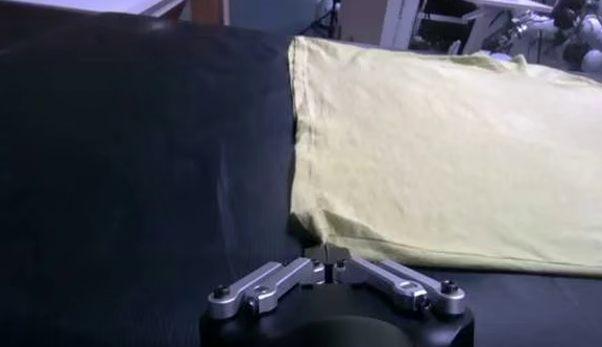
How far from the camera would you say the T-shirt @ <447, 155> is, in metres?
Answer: I'd estimate 0.344 metres.
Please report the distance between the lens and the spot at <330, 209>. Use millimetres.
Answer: About 257 millimetres from the camera.
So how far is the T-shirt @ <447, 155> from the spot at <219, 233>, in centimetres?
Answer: 23.9 centimetres or so.
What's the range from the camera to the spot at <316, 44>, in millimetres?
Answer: About 569 millimetres from the camera.
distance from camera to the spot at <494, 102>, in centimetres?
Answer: I'd say 46.9 centimetres.
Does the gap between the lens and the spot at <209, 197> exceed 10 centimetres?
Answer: Yep
